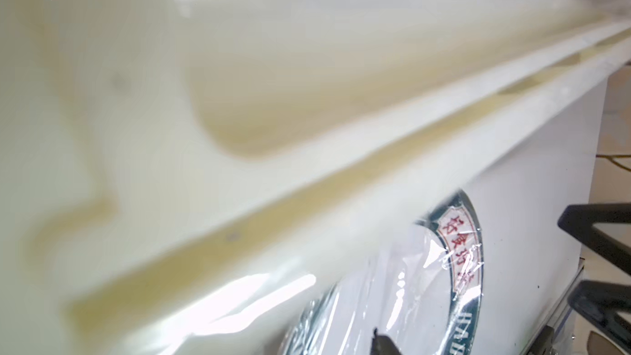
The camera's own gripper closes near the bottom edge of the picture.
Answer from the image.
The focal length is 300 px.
the plastic wrap at (413, 296) side-to-side offset from the jaws (centimetres; positive means right)	+6.9
TCP approach distance the plastic wrap at (413, 296) (centimetres)	7.9
